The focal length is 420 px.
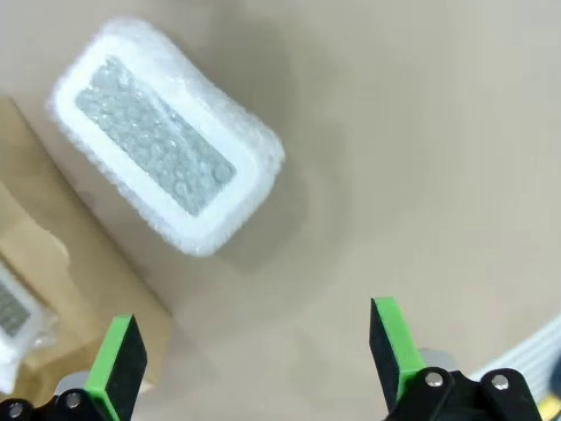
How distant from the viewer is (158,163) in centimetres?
24.4

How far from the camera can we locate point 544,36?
0.965 feet

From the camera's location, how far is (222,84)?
0.964 ft

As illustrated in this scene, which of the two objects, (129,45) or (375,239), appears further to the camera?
(375,239)

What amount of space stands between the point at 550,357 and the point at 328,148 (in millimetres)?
619

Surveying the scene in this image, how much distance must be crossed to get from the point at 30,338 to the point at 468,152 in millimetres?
404

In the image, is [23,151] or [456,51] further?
[456,51]

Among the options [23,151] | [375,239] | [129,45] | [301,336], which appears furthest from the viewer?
[301,336]

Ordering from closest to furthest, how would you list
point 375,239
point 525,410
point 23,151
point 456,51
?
point 525,410, point 23,151, point 456,51, point 375,239

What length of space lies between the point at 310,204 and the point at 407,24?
0.16 m

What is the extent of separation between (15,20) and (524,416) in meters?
0.38

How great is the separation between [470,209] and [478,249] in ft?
0.14

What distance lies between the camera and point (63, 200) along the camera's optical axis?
286 millimetres

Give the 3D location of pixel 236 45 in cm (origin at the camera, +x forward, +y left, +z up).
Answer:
(28.4, 3.1, 11.9)

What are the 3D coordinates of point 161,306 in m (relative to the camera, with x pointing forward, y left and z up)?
(0.353, 0.104, -0.085)

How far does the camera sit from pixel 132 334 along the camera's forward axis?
128 millimetres

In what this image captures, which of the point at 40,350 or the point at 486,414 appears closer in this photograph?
the point at 486,414

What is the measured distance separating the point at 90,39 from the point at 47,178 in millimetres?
110

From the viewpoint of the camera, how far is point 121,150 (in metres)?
0.24

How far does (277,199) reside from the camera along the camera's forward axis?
1.073ft

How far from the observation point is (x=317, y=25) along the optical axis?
284mm

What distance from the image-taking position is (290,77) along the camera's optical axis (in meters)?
0.30

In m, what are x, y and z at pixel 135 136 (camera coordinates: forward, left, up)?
(0.240, 0.088, 0.045)
